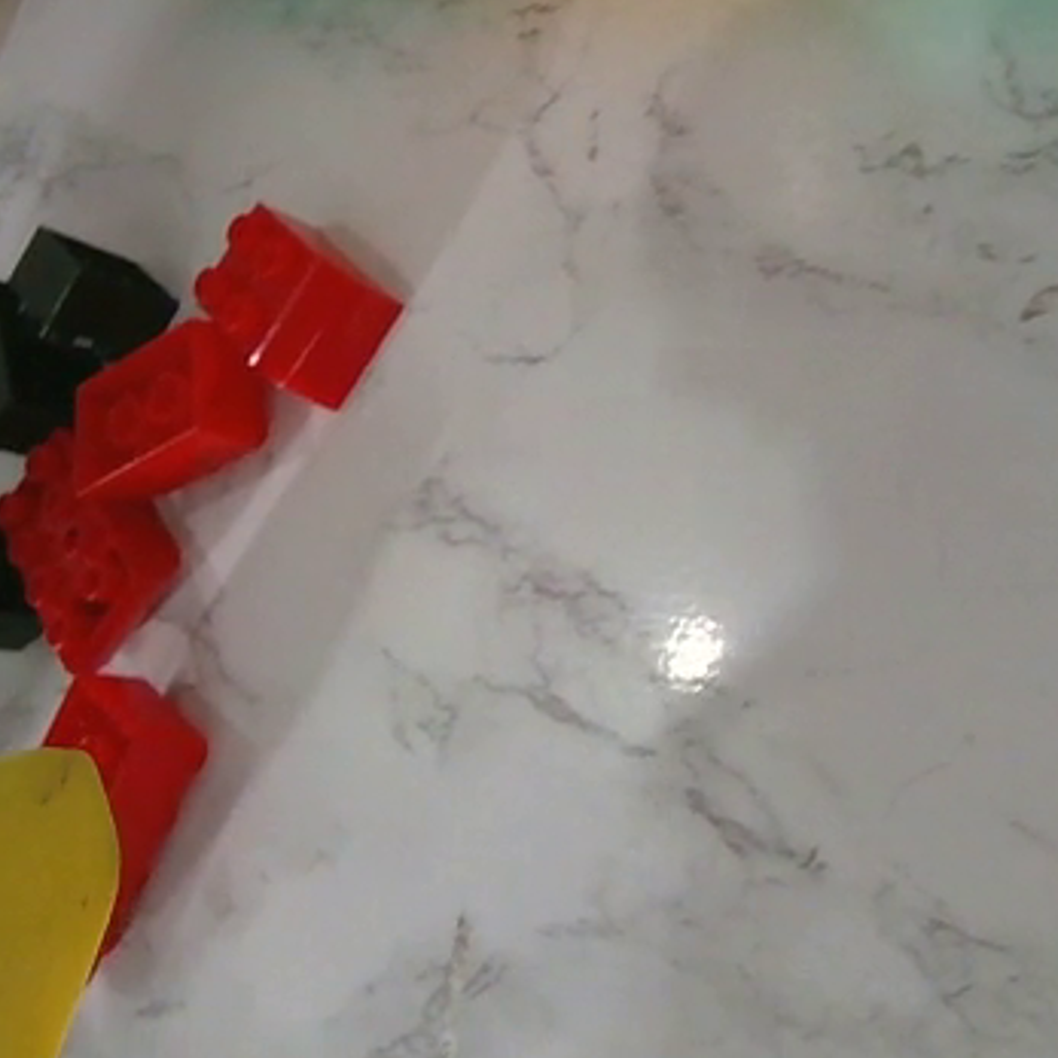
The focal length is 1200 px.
Does the red lego @ (291,303) have a width smaller than 68 millimeters? Write 1 for yes and 0 for no. -> 1
Centring the red lego @ (291,303) horizontally in the frame: does it need to travel right or left? -> Right.
